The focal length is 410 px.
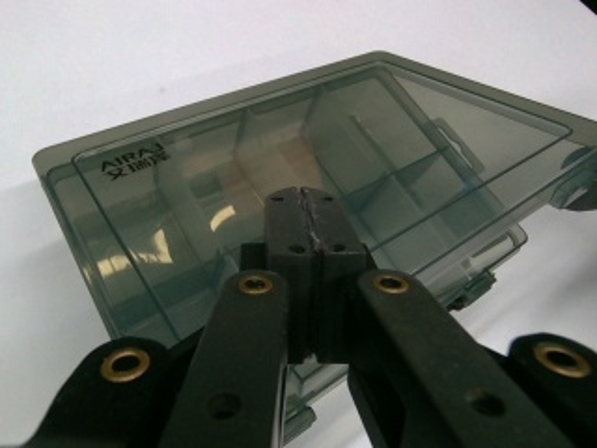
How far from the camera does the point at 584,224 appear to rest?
29.7 cm

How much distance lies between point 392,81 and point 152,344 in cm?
22.6

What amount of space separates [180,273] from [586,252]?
0.896 feet

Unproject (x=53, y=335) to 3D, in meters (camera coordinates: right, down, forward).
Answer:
(-0.107, 0.048, 0.169)

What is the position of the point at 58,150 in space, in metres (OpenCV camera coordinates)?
(-0.100, -0.031, 0.163)

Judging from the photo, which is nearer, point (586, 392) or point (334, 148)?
point (586, 392)

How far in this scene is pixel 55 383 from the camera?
0.161m

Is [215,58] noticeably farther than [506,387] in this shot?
Yes

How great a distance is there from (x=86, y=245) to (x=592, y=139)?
0.714ft

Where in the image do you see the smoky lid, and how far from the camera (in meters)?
(325, 159), 0.221 meters

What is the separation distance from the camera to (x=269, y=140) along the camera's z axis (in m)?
0.213

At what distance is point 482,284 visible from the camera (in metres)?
0.203

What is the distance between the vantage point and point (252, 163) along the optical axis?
0.679ft

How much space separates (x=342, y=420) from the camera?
0.617ft

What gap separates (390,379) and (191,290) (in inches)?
4.07

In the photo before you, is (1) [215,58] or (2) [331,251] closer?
(2) [331,251]

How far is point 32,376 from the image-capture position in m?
0.160

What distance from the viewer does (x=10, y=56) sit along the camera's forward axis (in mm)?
226
